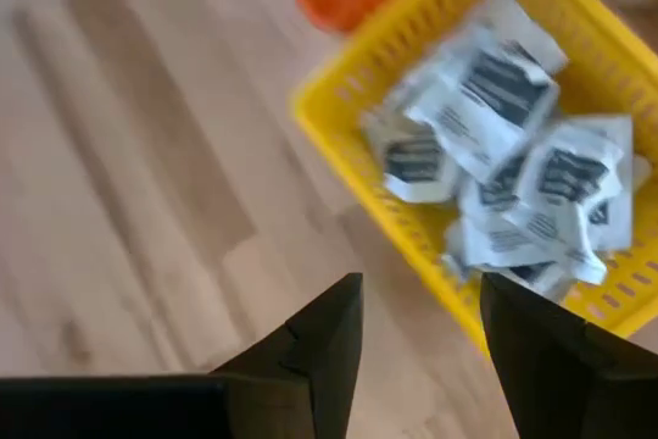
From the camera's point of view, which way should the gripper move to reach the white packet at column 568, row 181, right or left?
Right.
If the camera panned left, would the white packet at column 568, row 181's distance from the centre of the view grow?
Yes.
